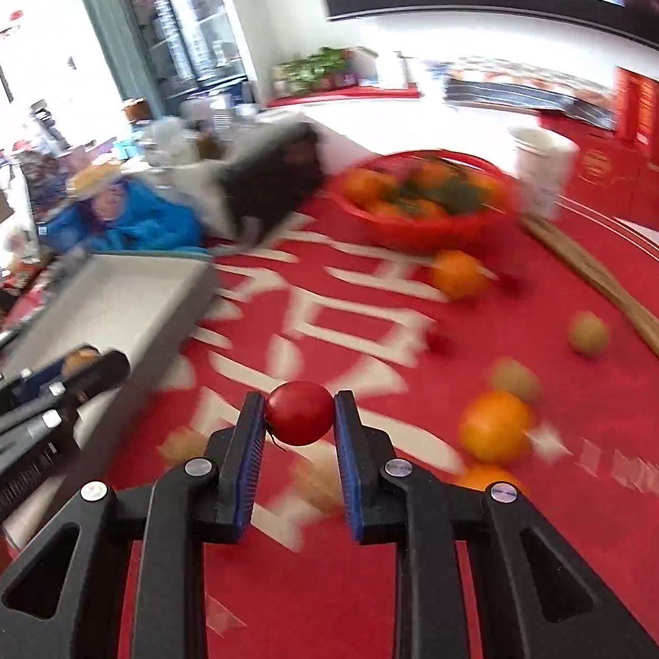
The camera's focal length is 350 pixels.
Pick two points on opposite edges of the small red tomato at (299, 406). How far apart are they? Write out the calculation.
Real size ≈ 2.3 cm
Edge pixels: (299, 380), (299, 446)
Size in pixels = 446 - 380 = 66 px
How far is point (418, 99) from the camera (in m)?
1.265
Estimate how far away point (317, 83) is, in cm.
160.5
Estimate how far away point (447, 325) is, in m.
0.230
